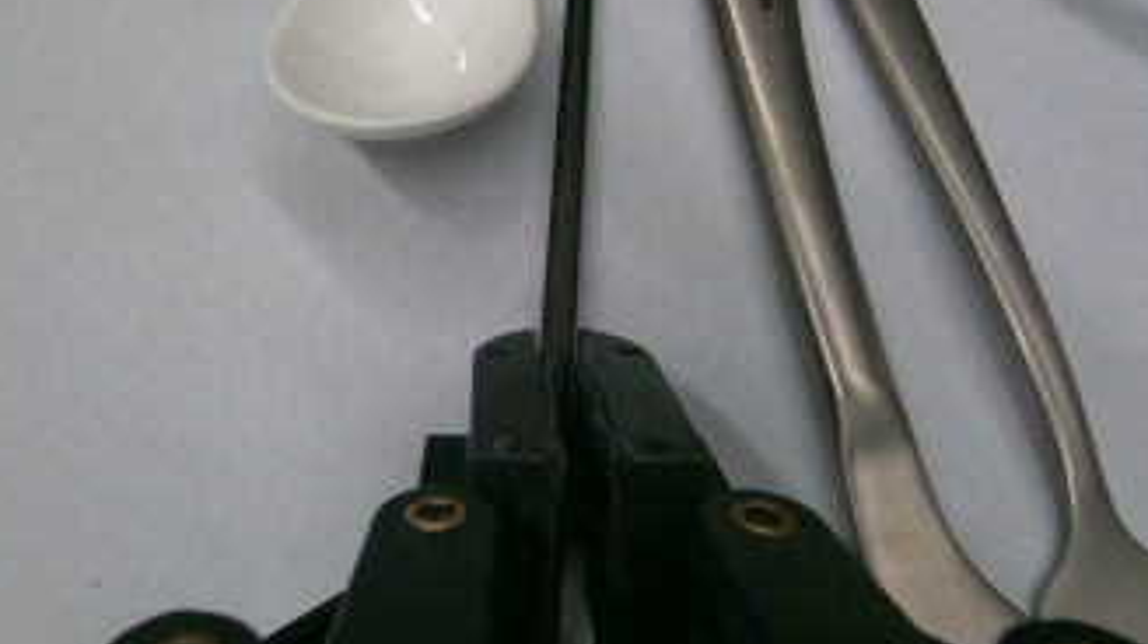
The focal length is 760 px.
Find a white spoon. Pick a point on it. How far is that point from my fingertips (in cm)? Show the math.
Where the fingertips would meet: pixel (539, 380), depth ≈ 11.2 cm
White spoon: pixel (400, 50), depth ≈ 12.6 cm
Ahead = object depth − fingertip depth = 12.6 − 11.2 = 1.4 cm
Right of the fingertips ≈ -2.2 cm
Down from the fingertips ≈ -5.4 cm
Distance = √(ahead² + right² + down²) = √(1.4² + (-2.2)² + (-5.4)²) = 6.0 cm
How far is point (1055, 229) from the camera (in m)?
0.114
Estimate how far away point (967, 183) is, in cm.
11.5
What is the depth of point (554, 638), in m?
0.081
